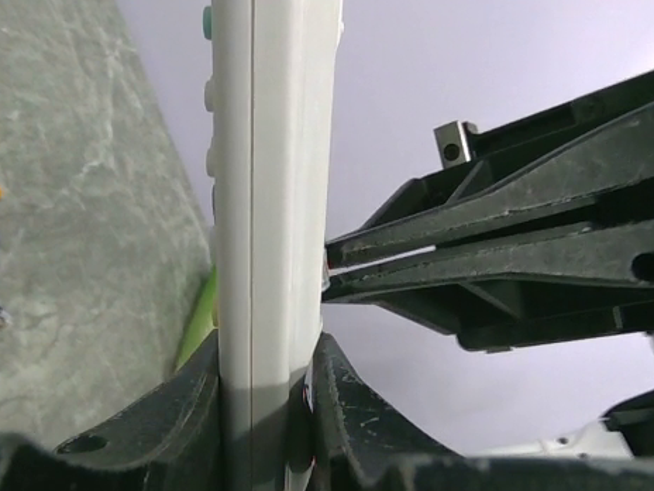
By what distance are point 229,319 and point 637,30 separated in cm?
71.9

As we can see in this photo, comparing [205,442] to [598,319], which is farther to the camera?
[598,319]

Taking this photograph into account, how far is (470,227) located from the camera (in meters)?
0.13

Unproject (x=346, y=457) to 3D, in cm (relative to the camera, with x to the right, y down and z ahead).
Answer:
(0.2, 2.6, 6.7)

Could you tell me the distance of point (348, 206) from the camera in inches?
28.39

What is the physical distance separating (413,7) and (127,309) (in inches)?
19.51

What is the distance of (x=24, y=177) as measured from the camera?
395mm

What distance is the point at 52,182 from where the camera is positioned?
1.396 feet

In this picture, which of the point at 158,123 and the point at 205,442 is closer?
the point at 205,442

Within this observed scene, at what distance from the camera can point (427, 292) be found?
0.540 ft

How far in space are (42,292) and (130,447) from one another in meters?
0.34

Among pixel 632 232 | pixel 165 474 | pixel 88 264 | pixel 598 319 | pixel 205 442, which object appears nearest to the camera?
pixel 165 474

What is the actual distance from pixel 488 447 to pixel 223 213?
0.73m

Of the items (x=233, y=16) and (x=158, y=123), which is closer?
(x=233, y=16)

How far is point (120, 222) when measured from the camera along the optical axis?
50.2 centimetres

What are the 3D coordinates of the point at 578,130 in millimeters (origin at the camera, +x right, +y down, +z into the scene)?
(73, -33, 165)

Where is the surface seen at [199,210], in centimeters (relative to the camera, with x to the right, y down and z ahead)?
(-16.3, -4.3, 70.0)

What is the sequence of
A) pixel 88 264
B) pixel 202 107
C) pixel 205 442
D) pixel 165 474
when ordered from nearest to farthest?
pixel 165 474, pixel 205 442, pixel 88 264, pixel 202 107

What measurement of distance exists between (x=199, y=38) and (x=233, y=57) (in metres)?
0.71

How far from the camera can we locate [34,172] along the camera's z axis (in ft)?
1.34

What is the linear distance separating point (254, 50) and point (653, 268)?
0.355 feet

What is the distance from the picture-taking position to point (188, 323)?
0.55 m

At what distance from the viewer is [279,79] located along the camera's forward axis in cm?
8.4
